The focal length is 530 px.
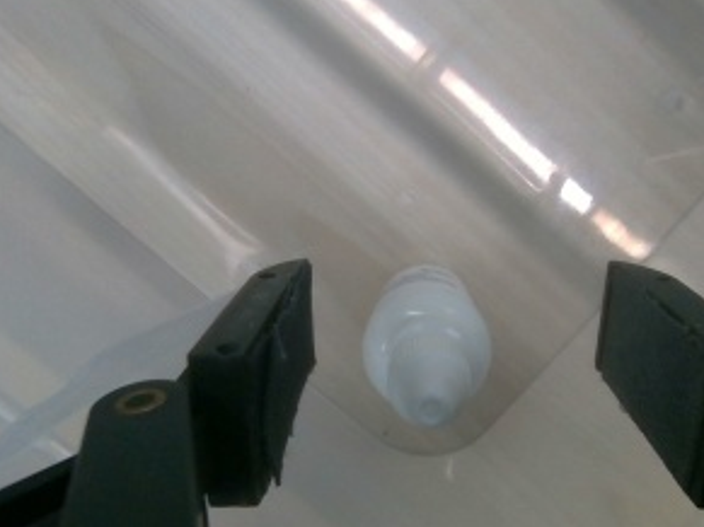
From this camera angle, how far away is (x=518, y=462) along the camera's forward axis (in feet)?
0.595

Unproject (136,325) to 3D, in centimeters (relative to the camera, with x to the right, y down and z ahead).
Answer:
(-7.3, 2.1, 18.9)

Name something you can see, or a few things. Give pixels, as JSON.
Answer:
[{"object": "small white bottle", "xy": [424, 342]}]

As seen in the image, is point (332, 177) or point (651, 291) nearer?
point (651, 291)

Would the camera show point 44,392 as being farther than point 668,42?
Yes

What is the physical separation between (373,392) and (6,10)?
0.173 metres

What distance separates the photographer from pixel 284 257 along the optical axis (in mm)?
181

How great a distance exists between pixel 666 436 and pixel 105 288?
0.174 metres

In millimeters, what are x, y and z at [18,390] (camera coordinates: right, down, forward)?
(-116, 45, 197)

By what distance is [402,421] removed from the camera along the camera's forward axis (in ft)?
0.603

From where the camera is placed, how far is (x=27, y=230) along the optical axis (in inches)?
7.44

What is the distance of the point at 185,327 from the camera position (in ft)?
0.615

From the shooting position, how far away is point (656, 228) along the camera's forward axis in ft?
0.545

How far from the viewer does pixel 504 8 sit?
6.42 inches

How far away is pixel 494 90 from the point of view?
167mm

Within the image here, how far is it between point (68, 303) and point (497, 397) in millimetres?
151

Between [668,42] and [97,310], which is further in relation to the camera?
[97,310]

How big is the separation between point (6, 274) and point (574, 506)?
8.45 inches
